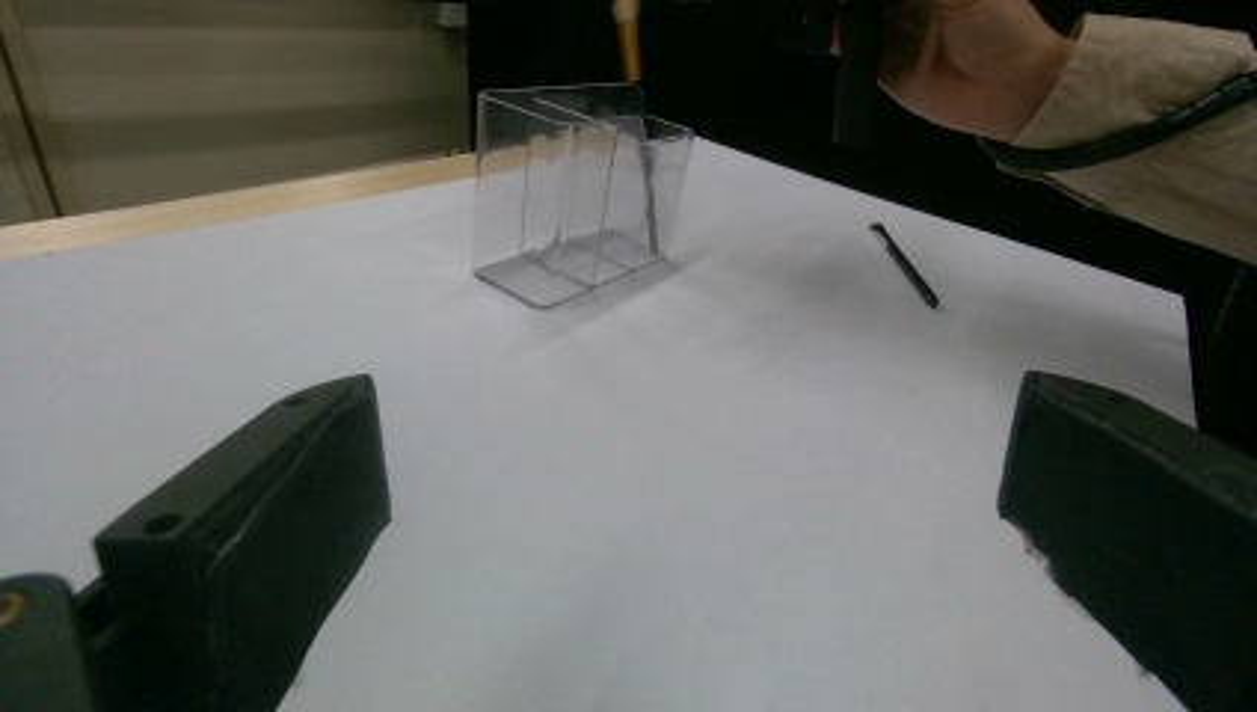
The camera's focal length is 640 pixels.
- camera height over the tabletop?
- 17.4 centimeters.
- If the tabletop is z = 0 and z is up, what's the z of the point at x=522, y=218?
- 4.7 centimeters.
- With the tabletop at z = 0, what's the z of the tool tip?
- 11.0 centimeters.
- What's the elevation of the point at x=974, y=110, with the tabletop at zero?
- 13.1 centimeters.
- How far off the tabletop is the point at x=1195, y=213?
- 10.6 centimeters.
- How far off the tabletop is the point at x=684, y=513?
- 0.0 centimeters.
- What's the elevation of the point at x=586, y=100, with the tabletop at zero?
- 9.3 centimeters.
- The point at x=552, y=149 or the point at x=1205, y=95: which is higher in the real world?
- The point at x=1205, y=95.
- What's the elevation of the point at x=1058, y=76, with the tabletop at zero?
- 15.5 centimeters.
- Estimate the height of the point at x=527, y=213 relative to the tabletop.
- 5.0 centimeters.
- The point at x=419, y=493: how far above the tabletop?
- 0.0 centimeters.
